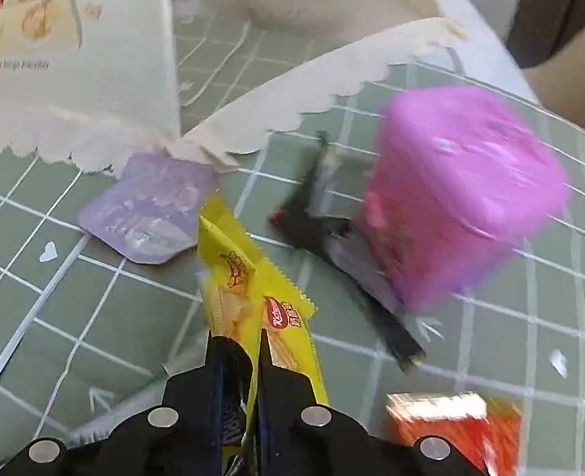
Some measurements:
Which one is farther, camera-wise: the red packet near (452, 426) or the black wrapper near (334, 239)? The black wrapper lies farther out.
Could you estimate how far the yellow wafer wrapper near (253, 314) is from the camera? The depth is 4.7 inches.
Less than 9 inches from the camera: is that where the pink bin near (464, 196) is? yep
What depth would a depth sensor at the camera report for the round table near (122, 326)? Approximately 7.2 inches.
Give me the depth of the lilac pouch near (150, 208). The lilac pouch near (150, 208) sits about 8.9 inches away.
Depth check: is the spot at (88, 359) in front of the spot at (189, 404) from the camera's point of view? nope
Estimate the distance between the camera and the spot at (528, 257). Looks like 9.1 inches.
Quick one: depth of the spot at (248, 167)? 9.9 inches, roughly.
